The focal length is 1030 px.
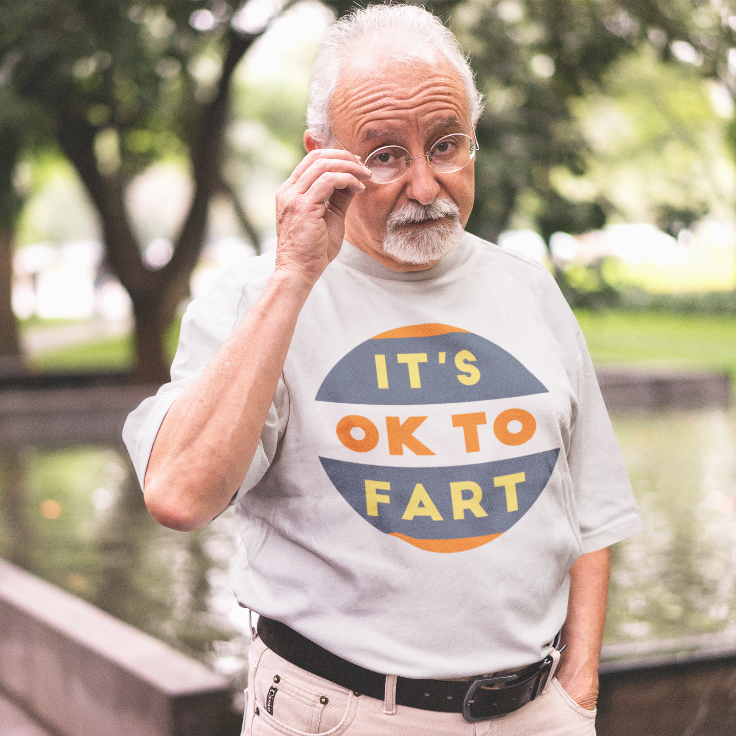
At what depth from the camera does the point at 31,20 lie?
22.3ft

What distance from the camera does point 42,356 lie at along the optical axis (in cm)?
2083

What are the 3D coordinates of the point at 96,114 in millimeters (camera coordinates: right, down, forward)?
(-3130, -2924, 11820)

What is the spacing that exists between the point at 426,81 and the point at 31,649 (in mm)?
3286

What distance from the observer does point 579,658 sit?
2096 mm

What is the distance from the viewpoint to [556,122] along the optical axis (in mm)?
5562

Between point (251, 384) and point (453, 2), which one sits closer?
point (251, 384)

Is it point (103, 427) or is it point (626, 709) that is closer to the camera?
point (626, 709)

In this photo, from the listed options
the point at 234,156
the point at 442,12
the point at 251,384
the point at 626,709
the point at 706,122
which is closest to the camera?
the point at 251,384

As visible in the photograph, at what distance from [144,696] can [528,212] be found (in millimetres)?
3022

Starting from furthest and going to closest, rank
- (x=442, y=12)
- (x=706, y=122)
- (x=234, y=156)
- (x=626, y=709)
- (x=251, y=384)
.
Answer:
1. (x=234, y=156)
2. (x=706, y=122)
3. (x=442, y=12)
4. (x=626, y=709)
5. (x=251, y=384)

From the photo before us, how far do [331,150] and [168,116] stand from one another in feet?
42.7

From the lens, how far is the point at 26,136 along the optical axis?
8.87 meters

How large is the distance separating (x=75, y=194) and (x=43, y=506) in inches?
2167

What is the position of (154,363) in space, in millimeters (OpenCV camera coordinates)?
(-2742, -56, 13148)

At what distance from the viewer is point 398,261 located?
1974 mm

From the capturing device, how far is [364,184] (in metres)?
1.90

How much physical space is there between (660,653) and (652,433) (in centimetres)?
782

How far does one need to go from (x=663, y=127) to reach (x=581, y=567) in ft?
56.0

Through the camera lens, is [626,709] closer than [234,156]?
Yes

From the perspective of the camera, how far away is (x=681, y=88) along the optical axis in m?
12.5

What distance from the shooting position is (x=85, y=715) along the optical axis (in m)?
3.86

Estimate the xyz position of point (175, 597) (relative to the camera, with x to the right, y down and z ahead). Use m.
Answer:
(-1.08, 1.29, 5.77)
